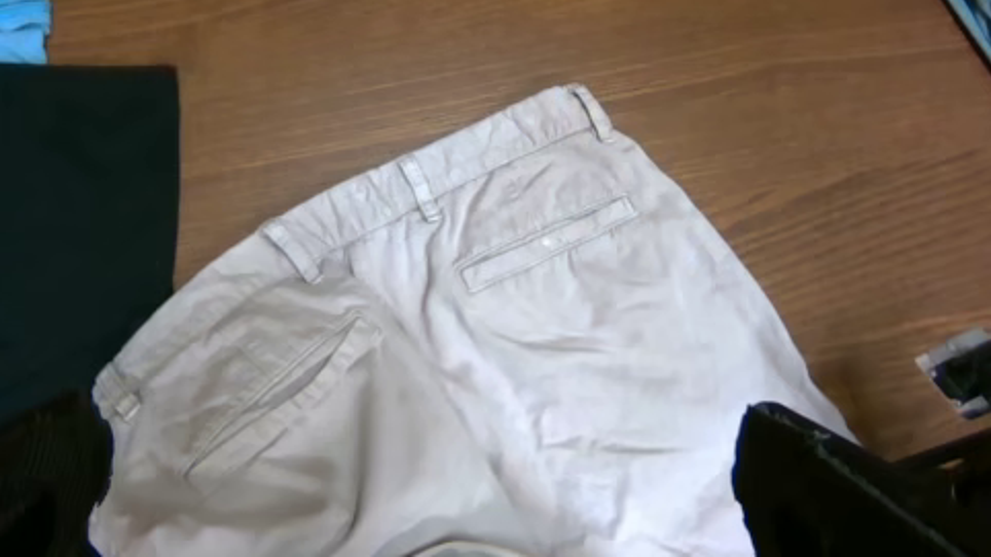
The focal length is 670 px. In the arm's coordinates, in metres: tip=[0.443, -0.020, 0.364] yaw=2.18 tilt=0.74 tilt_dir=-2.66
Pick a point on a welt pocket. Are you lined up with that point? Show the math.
Welt pocket: at (576, 229)
Spot straight below the gripper: (352, 389)
Offset right in the image ≈ 0.162 m
Offset up in the image ≈ 0.115 m
Image right, in the arm's axes = (cos(yaw), sin(yaw)) = (cos(2.18), sin(2.18)) = (-0.572, 0.820)
Image up, in the arm's axes = (-sin(yaw), cos(yaw)) = (-0.820, -0.572)
Move = offset right × image right + offset up × image up = 0.162 × (-0.572, 0.820) + 0.115 × (-0.820, -0.572) = (-0.187, 0.067) m
Goal = tip + move = (0.443, -0.020) + (-0.187, 0.067) = (0.256, 0.047) m
Length of the move = √((-0.187)² + 0.067²) = 0.199 m
Lined up (within 0.02 m)? 0.199 ≥ 0.02, so no
